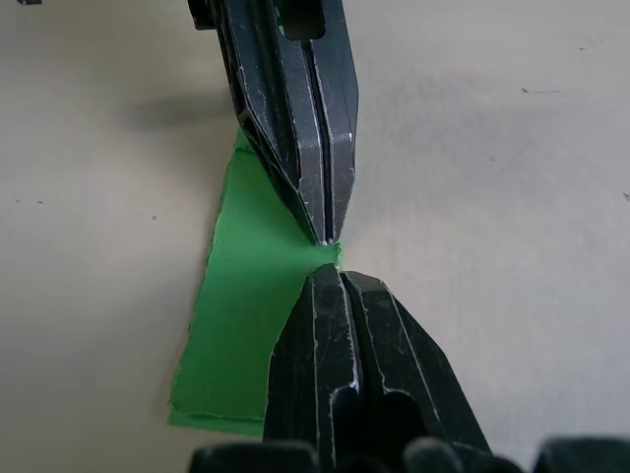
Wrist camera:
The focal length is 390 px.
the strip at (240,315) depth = 100 mm
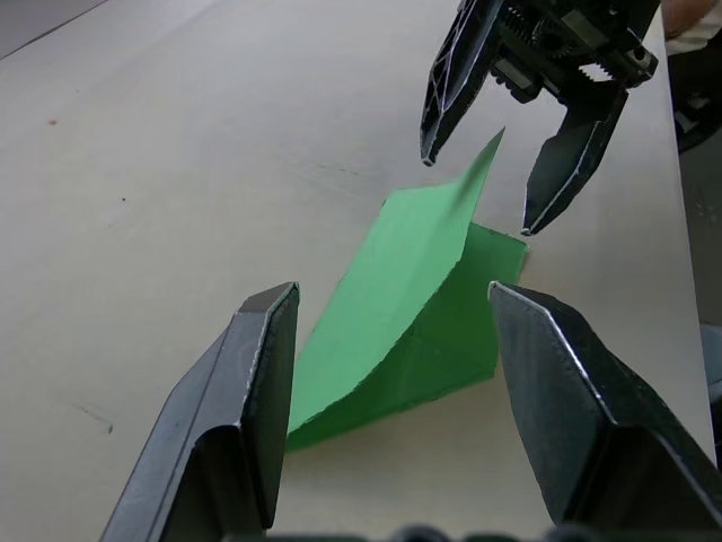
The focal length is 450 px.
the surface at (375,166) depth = 230 mm
